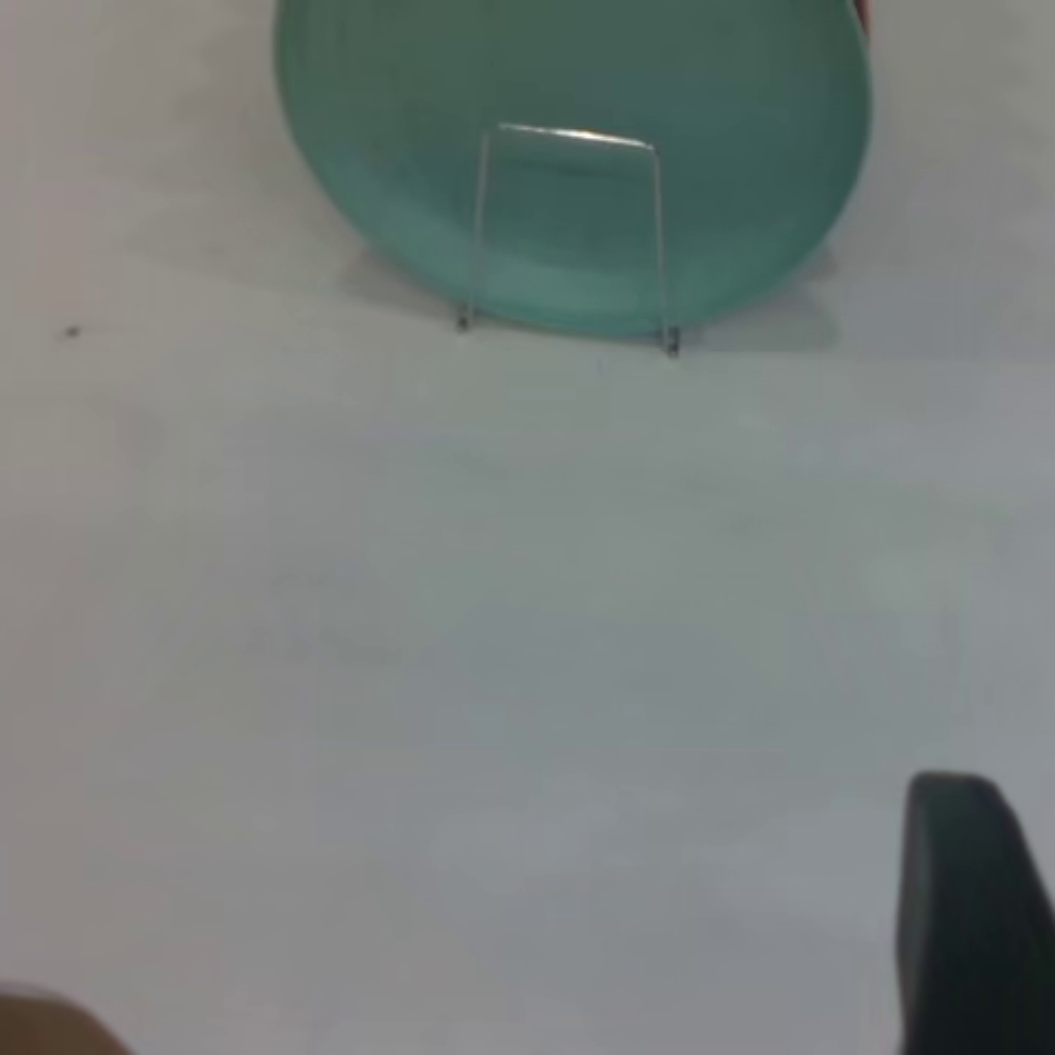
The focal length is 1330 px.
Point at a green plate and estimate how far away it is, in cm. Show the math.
Pixel: (746, 93)
Edge pixels: (313, 167), (858, 167)
Apparent size = 858 - 313 = 545 px
Real size ≈ 20.6 cm
Depth = focal length × real size / apparent size = 1330 × 20.6 / 545 = 50.3 cm
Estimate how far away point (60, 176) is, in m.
0.57
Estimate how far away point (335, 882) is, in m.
0.42
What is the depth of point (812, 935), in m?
0.42
